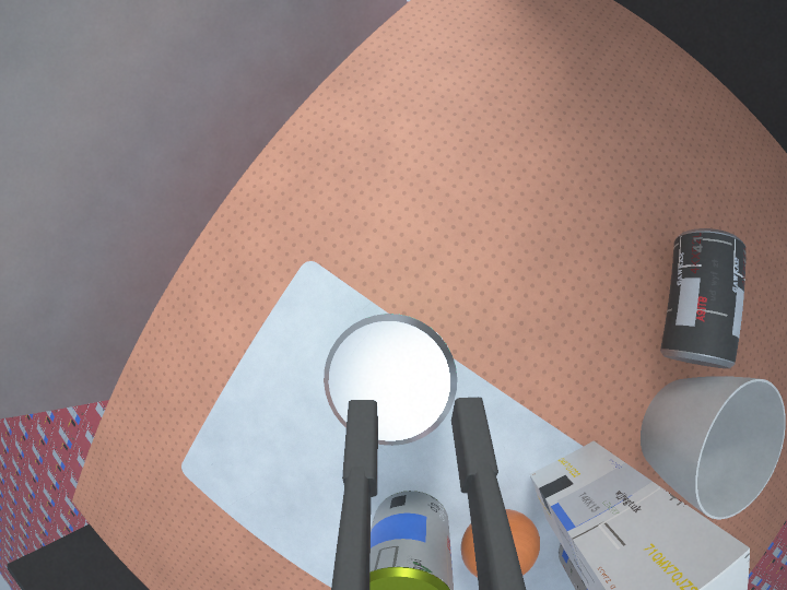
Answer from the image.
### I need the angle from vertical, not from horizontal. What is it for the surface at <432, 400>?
About 90°.

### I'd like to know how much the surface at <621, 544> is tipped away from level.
About 90°.

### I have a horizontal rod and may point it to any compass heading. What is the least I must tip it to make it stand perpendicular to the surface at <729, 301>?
About 85°.

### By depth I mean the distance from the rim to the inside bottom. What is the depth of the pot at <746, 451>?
About 96 millimetres.

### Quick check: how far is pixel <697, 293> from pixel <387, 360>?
About 251 millimetres.

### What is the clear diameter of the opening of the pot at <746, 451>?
About 110 millimetres.

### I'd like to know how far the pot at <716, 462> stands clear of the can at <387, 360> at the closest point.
About 187 millimetres.

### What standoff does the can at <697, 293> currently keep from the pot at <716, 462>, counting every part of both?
About 7 millimetres.

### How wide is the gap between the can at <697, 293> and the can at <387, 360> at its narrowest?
About 187 millimetres.

